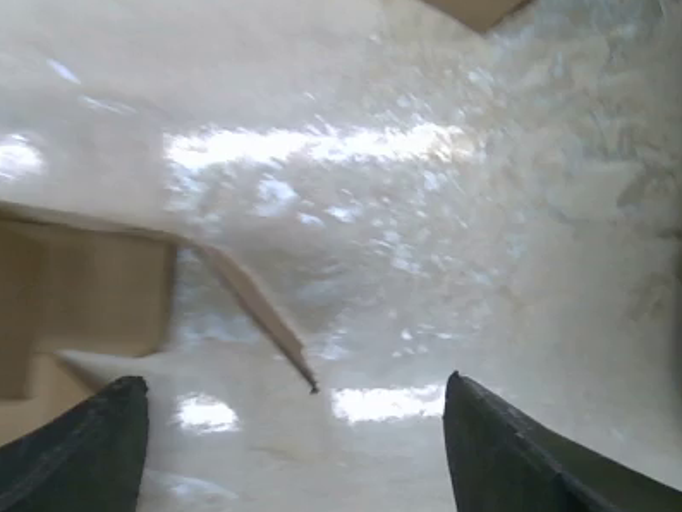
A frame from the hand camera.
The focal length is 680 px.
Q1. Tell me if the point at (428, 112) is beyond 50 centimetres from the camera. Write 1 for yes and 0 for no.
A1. 0

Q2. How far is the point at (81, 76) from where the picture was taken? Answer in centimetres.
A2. 24.5 centimetres.

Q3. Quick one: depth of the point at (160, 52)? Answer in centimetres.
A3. Approximately 24.8 centimetres.

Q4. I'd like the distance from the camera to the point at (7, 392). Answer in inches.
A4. Approximately 7.3 inches.

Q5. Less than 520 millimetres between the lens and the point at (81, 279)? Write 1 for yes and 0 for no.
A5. 1

